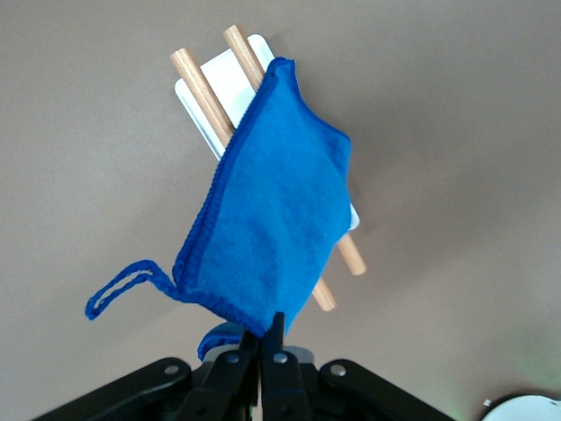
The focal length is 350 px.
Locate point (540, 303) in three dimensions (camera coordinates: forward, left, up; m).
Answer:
(0.482, -0.369, -0.132)

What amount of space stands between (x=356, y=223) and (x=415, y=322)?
6.96 inches

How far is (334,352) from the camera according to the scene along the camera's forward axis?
1.571 ft

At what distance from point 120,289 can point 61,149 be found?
17.2 centimetres

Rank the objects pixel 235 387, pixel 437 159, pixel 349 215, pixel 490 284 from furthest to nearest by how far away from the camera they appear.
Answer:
1. pixel 490 284
2. pixel 437 159
3. pixel 349 215
4. pixel 235 387

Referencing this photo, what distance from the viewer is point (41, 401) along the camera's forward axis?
46.4cm

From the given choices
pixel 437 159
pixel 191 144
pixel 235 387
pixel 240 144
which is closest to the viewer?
pixel 235 387

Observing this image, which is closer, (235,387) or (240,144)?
(235,387)

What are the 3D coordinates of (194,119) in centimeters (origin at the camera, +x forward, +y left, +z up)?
(37.3, 9.1, 9.7)

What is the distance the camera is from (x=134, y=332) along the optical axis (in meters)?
0.446

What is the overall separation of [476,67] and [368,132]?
0.458 feet

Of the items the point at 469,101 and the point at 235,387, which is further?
the point at 469,101

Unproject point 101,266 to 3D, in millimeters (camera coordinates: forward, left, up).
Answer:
(418, 214, -67)

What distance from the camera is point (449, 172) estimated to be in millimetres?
417

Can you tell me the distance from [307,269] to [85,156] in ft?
1.016

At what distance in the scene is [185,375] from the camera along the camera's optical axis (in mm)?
111

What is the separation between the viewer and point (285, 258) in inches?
6.92

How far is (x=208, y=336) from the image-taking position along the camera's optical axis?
144 millimetres

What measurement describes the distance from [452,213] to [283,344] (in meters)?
0.372

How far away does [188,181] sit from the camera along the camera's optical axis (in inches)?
15.66

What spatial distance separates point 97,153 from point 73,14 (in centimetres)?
13.5

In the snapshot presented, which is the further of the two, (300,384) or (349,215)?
(349,215)

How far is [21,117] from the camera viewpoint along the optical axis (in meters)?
0.366
